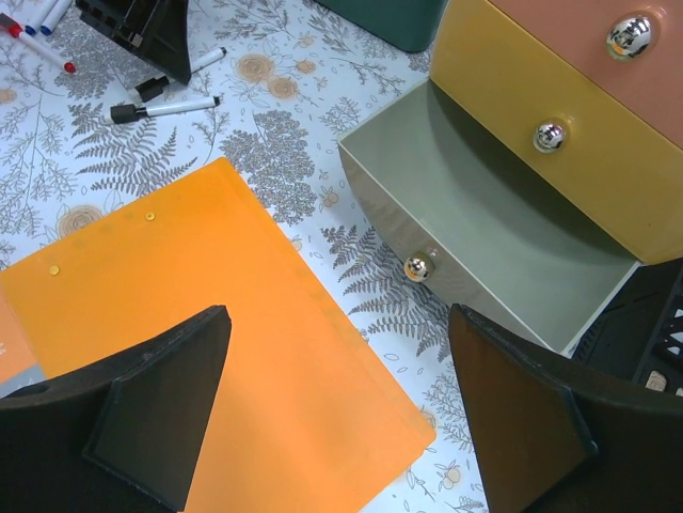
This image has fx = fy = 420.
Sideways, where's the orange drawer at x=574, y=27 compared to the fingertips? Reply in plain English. The off-center distance of the orange drawer at x=574, y=27 from the gripper centerline is 13.0 cm right.
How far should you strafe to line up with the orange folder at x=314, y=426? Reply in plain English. The lateral move that lines the hand up with the orange folder at x=314, y=426 is 2.0 cm left.
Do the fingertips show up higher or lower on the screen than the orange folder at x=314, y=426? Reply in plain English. In the picture, the fingertips appear higher than the orange folder at x=314, y=426.
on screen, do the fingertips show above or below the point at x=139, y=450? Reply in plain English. The fingertips appear above the point at x=139, y=450 in the picture.
